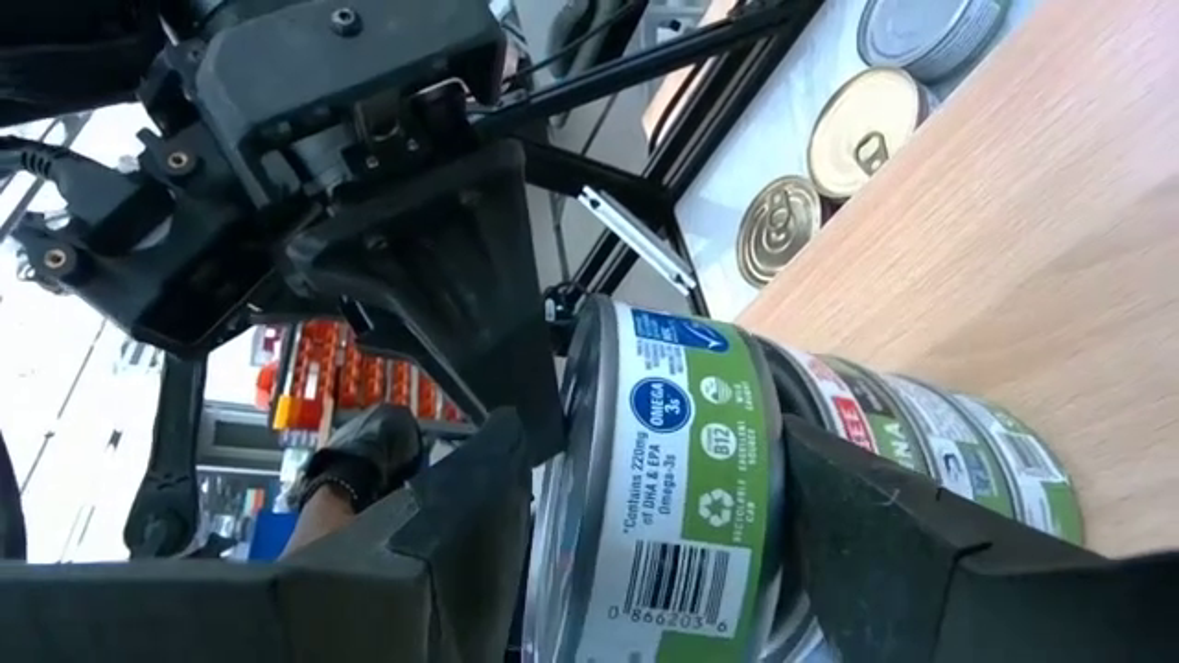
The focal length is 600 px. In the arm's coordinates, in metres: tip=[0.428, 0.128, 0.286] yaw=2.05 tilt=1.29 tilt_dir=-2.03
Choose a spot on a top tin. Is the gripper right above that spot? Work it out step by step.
Top tin: pixel (686, 468)
Where the gripper would land: (1026, 502)
Gap right in the image ≈ 0.010 m, after correcting for the viewing angle (in raw pixels, the point is left of the landing spot)
Gap up in the image ≈ -0.010 m, after correcting for the viewing angle (in raw pixels, the point is above the landing spot)
Image right, in the arm's axes = (cos(yaw), sin(yaw)) = (cos(2.05), sin(2.05)) = (-0.461, 0.887)
Image up, in the arm's axes = (-sin(yaw), cos(yaw)) = (-0.887, -0.461)
Move = gap right × image right + gap up × image up = 0.010 × (-0.461, 0.887) + (-0.010) × (-0.887, -0.461) = (0.004, 0.013) m
Target = tip + move = (0.428, 0.128) + (0.004, 0.013) = (0.432, 0.141) m
Distance to move = √(0.004² + 0.013²) = 0.014 m
Lined up (within 0.02 m)? 0.014 < 0.02, so yes
